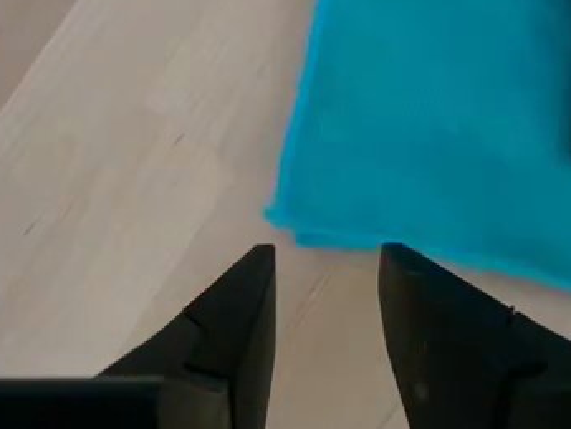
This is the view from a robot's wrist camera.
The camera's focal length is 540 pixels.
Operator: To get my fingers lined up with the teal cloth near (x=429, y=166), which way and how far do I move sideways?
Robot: 1.8 in to the right or so.
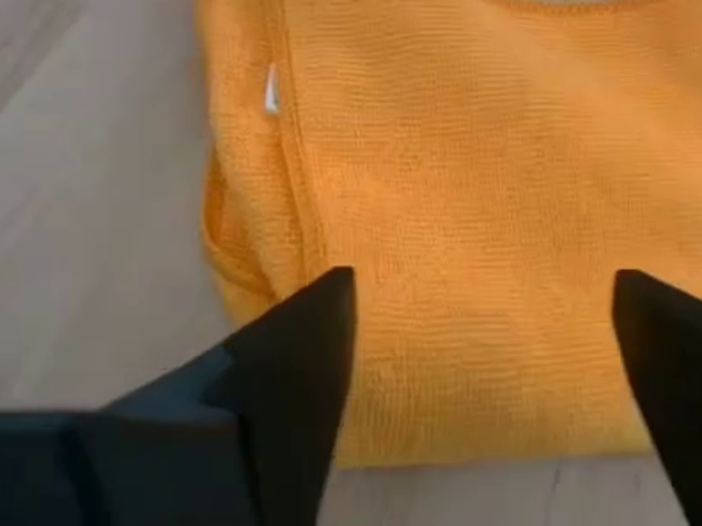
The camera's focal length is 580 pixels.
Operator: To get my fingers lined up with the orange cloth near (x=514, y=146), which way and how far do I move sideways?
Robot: 0.6 in to the right or so.
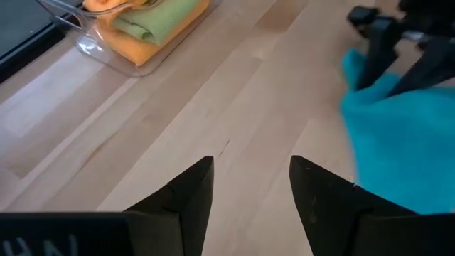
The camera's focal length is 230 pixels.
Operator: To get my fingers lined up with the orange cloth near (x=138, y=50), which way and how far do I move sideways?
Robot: 5.2 in to the left or so.
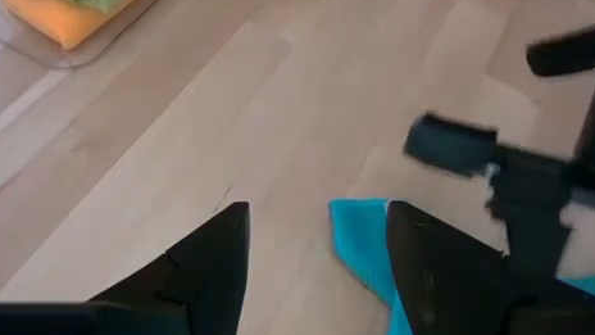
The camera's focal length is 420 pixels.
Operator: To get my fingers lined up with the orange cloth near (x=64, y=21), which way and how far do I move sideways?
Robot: 6.5 in to the left or so.
